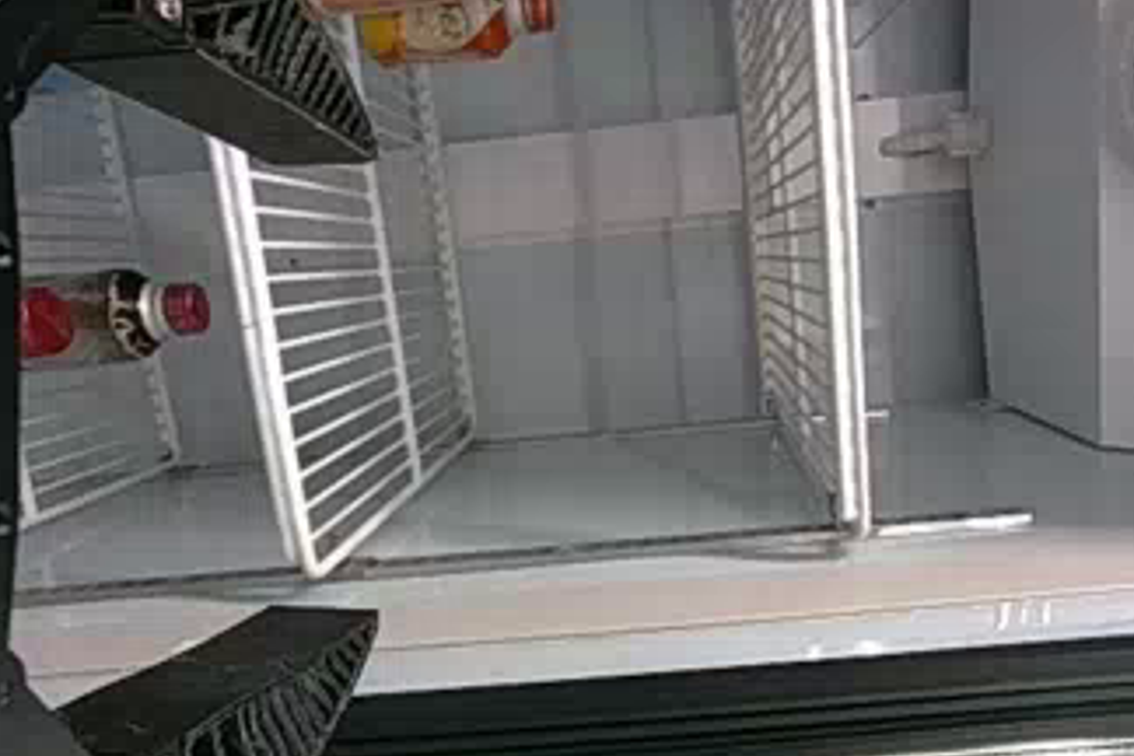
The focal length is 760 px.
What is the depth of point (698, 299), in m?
0.71
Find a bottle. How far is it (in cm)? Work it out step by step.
Pixel: (99, 320)
Edges: (110, 271), (117, 361)
Size in pixels = sqrt((117 - 110)^2 + (361 - 271)^2) = 90 px
Physical size: about 6.3 cm
Depth = focal length * physical size / size in pixels = 760 * 6.3 / 90 = 53.2 cm
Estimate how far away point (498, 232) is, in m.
0.69
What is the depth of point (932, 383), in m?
0.71
